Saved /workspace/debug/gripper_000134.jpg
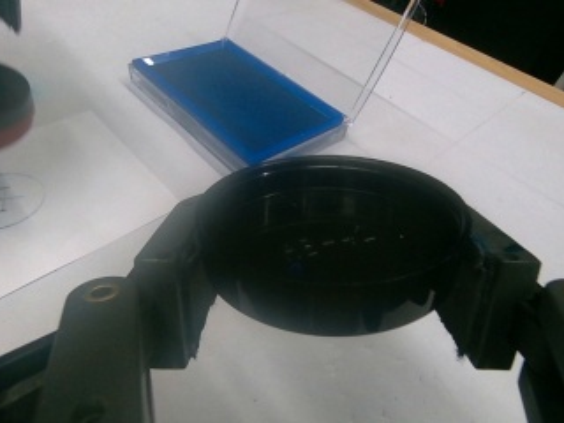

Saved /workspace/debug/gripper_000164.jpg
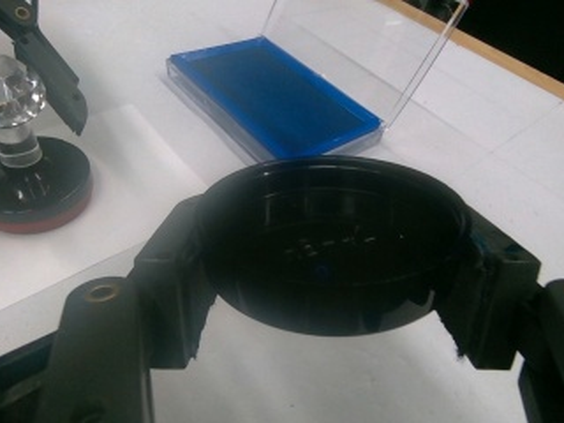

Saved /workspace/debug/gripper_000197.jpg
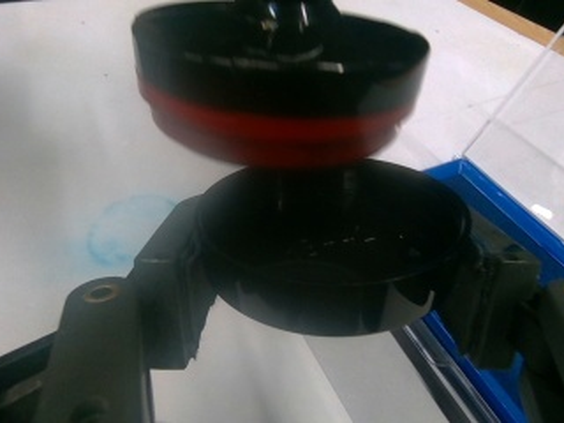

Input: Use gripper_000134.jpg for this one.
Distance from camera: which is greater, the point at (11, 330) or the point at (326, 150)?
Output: The point at (326, 150).
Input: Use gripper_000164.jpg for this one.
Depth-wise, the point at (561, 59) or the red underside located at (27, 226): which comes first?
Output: The red underside located at (27, 226).
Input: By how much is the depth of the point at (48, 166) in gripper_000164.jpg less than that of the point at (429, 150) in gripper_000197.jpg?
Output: 6.5 cm.
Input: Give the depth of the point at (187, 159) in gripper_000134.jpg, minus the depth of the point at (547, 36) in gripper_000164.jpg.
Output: -117.2 cm.
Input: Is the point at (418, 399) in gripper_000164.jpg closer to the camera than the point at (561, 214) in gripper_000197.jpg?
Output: Yes.
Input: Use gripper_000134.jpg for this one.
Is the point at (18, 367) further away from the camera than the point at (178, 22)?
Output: No.
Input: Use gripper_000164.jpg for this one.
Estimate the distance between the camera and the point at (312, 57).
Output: 29.2 cm.
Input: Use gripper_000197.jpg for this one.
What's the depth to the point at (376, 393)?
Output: 13.7 cm.
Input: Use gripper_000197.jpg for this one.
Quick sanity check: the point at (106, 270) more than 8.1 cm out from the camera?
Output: Yes.
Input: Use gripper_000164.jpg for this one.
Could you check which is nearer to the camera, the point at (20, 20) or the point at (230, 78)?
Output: The point at (20, 20).
